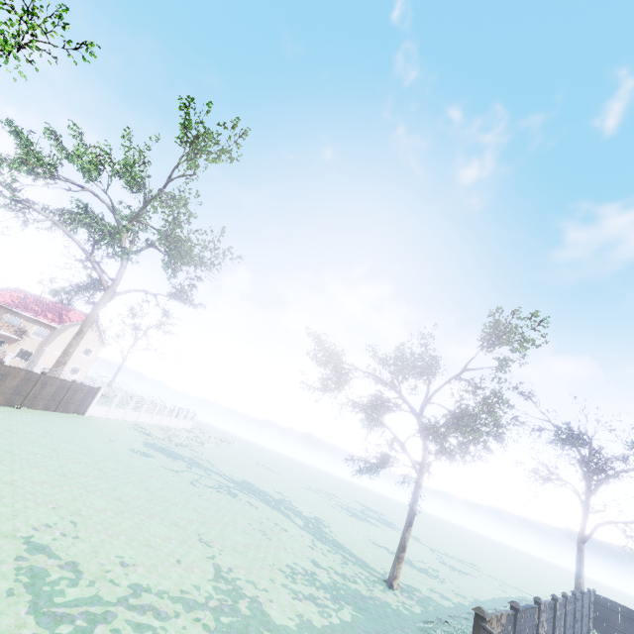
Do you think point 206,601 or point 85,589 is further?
point 206,601

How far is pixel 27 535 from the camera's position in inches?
322

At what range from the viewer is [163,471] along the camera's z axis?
19.6 meters

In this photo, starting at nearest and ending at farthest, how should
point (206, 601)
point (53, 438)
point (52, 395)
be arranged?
1. point (206, 601)
2. point (53, 438)
3. point (52, 395)

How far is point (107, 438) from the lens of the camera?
22.2 m

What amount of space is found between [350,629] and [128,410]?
1232 inches

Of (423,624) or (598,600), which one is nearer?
(423,624)

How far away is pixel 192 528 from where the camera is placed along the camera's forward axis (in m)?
12.7

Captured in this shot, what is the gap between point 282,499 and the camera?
25438mm

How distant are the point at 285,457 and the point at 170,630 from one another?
247ft

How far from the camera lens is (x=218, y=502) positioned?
17516 millimetres

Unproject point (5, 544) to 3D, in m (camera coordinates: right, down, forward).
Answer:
(-7.39, 5.40, 7.52)

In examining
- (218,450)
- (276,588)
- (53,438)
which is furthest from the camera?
(218,450)

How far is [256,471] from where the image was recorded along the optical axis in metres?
36.3

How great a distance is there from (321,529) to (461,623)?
9496 millimetres

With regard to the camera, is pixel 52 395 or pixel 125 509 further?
pixel 52 395

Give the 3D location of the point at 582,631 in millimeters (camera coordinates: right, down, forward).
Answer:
(16309, 19286, 19438)

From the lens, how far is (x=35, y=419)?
19.6 m

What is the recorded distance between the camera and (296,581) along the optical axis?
1179 centimetres

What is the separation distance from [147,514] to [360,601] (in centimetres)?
896

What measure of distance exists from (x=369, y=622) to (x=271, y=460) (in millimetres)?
48600

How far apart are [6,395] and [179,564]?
60.0 ft

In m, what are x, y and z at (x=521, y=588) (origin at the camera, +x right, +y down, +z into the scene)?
(18.41, 24.47, 28.53)
